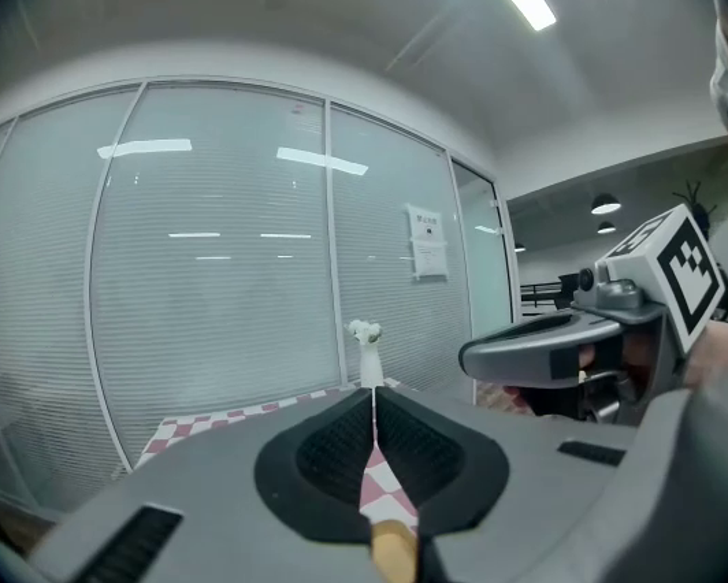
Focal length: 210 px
From where the picture was taken, the spot at x=489, y=273 is about 178.5 cm away.
The spot at x=231, y=185 and the spot at x=489, y=273 are 208.2 cm apart.
In this image, the depth of the spot at x=363, y=171 is roughly 109.9 cm.
With the spot at x=219, y=201 set to zero depth, the spot at x=523, y=231 sits at 316.7 cm.
The Euclidean distance from the spot at x=523, y=231 to the spot at x=363, y=171 measures 465.8 cm.
The spot at x=208, y=374 is at a depth of 69.2 cm.
